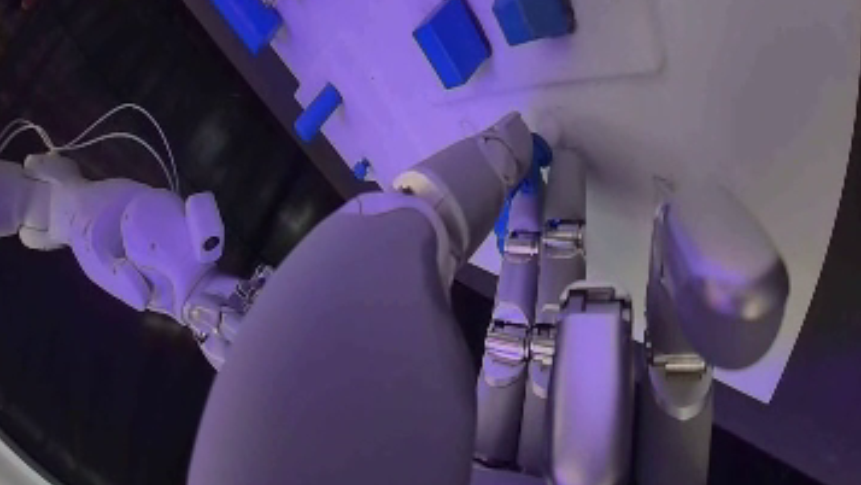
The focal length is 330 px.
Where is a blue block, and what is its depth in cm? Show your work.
Location: (452, 39)
Endpoints: (435, 9), (472, 71)
Apparent size = sqrt((472 - 435)**2 + (71 - 9)**2) = 72 px
True size ~ 2.1 cm
Depth = focal length * true size / apparent size = 330 * 2.1 / 72 = 9.6 cm
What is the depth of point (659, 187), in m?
0.10
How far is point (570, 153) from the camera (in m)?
0.12
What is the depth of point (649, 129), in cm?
9.2
